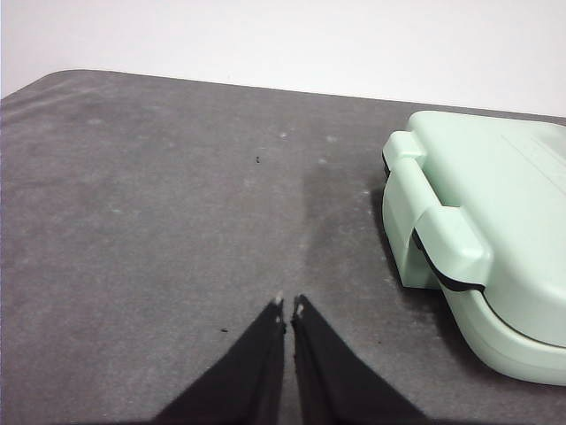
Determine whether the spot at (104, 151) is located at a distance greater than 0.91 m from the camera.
no
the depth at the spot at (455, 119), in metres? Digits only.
0.373
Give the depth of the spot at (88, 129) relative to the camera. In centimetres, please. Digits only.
48.7
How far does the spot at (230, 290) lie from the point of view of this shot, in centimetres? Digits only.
28.9
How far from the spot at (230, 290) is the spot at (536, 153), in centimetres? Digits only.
26.2
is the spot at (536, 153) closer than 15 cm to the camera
no
